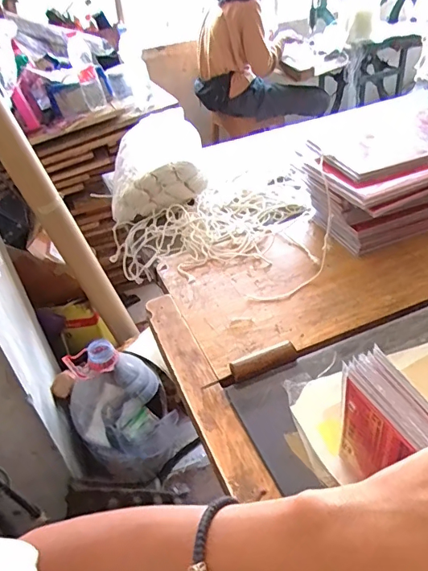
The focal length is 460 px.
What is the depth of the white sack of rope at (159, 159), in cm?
77.7
